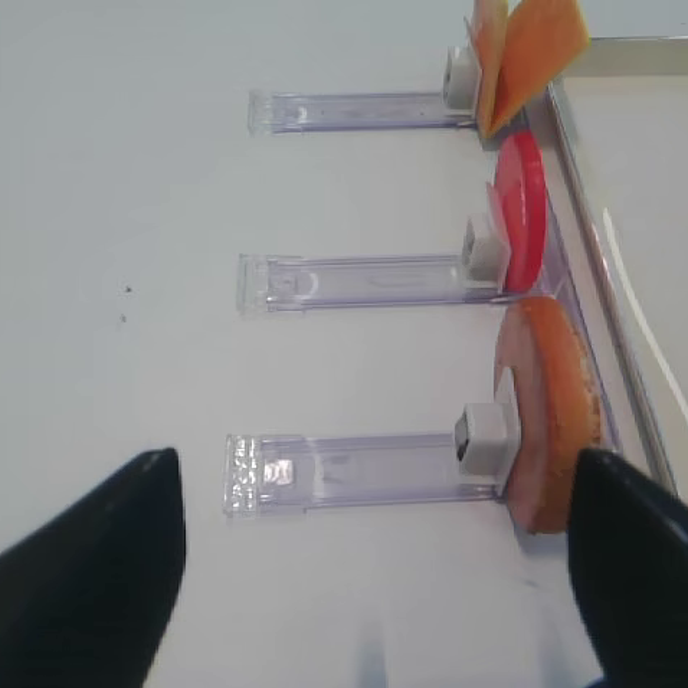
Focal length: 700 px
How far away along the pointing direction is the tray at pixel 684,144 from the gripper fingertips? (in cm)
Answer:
About 34.8 cm.
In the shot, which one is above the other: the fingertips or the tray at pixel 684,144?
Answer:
The tray at pixel 684,144.
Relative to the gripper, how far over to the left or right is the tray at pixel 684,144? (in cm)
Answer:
Right by 19.8 cm.
